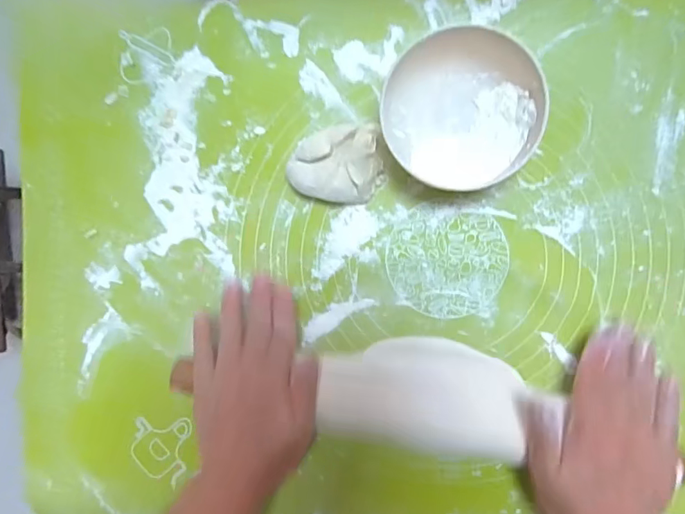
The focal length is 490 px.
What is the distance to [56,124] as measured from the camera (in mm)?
413

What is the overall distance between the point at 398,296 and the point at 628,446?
0.18 m

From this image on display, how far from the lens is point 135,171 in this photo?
1.344ft

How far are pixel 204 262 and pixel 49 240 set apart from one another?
13.8 centimetres

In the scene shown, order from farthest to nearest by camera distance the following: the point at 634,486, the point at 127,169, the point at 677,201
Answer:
the point at 127,169
the point at 677,201
the point at 634,486

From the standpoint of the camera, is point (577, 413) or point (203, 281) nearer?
point (577, 413)

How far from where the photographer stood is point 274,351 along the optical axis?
358 mm

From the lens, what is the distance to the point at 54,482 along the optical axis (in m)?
0.42

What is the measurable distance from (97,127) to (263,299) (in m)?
0.21

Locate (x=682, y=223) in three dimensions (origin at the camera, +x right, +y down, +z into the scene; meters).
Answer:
(0.255, -0.025, 0.370)

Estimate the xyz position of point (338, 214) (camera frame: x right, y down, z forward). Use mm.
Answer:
(-3, -34, 395)

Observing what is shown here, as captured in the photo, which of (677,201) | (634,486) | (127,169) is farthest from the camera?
(127,169)

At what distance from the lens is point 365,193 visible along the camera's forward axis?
14.76 inches

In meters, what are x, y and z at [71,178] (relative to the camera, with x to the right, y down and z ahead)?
(-0.229, -0.067, 0.416)

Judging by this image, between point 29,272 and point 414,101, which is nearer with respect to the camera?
point 414,101

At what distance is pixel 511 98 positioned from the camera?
359 millimetres

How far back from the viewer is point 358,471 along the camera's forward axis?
1.304ft

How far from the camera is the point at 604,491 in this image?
31.9 cm

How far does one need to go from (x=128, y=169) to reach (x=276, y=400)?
0.23m

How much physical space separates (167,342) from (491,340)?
26.2cm

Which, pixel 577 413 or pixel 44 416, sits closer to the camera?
pixel 577 413

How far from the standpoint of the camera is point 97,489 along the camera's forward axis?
0.42 metres
